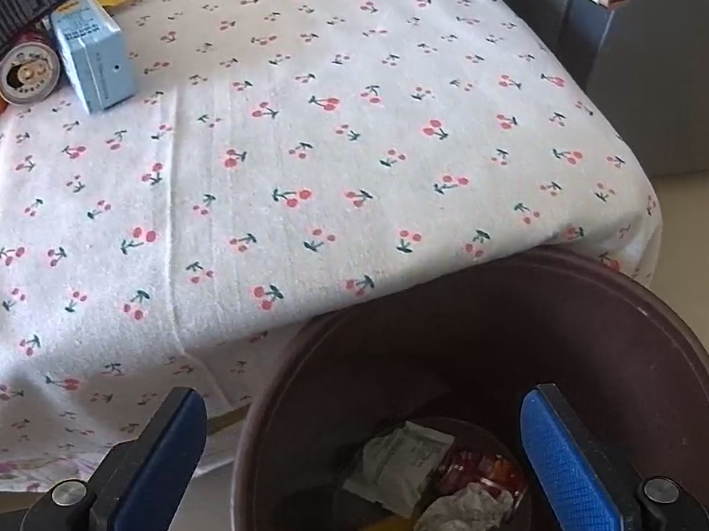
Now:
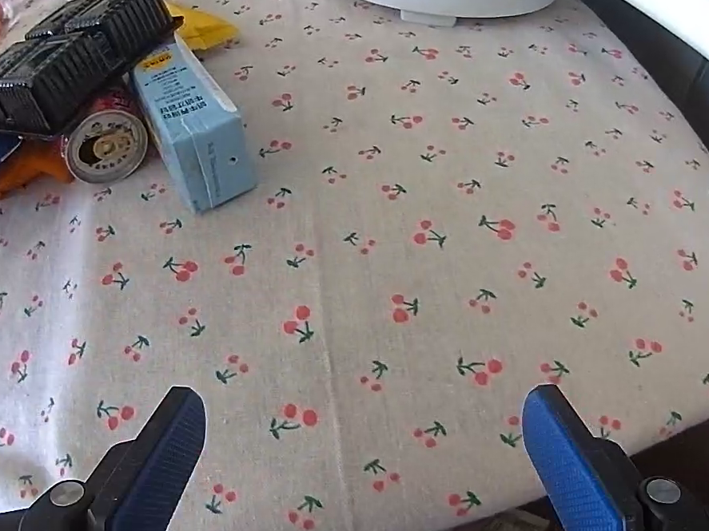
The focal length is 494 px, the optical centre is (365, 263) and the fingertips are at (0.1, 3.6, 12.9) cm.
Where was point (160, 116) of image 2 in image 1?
[64, 39]
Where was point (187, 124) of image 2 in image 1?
[82, 41]
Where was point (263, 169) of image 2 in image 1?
[144, 81]
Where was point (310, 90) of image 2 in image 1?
[191, 27]
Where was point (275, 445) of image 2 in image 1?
[122, 258]
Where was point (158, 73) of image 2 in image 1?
[68, 13]
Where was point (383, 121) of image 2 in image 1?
[244, 42]
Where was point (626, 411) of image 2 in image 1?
[427, 227]
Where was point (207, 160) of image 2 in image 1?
[96, 66]
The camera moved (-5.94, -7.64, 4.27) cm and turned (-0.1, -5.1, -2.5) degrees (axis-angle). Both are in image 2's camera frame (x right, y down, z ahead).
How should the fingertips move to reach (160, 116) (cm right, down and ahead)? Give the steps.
Same point in image 1: (64, 39)
Lens distortion: too large to triangulate
Estimated depth ≈ 21.0 cm
Right of the camera ≈ -9.6 cm
Down from the camera ≈ -6.9 cm
Offset = (right, down, depth) - fingertips = (-9.6, -6.9, 21.0) - (0.1, 3.6, 12.9) = (-9.7, -10.5, 8.1) cm
Is that point where the fingertips would close? no
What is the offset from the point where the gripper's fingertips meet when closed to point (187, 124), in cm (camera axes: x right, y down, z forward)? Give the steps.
Same point in image 1: (82, 41)
Lens distortion: too large to triangulate
Estimated depth ≈ 20.6 cm
Right of the camera ≈ -8.0 cm
Down from the camera ≈ -6.2 cm
Offset = (right, down, depth) - fingertips = (-8.0, -6.2, 20.6) - (0.1, 3.6, 12.9) = (-8.1, -9.8, 7.7) cm
Is that point where the fingertips would close? no
